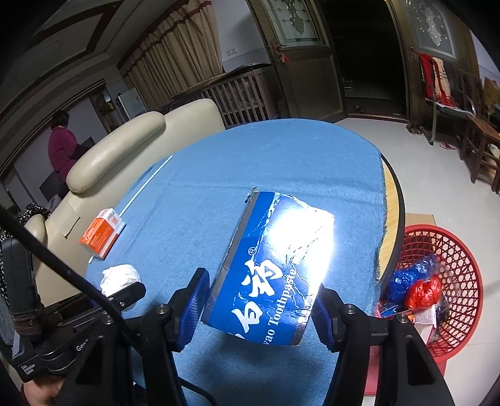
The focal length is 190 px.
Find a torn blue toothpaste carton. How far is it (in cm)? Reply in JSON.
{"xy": [275, 265], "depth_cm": 10.0}
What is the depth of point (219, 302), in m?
0.096
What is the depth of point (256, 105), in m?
1.931
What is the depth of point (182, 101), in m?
2.267
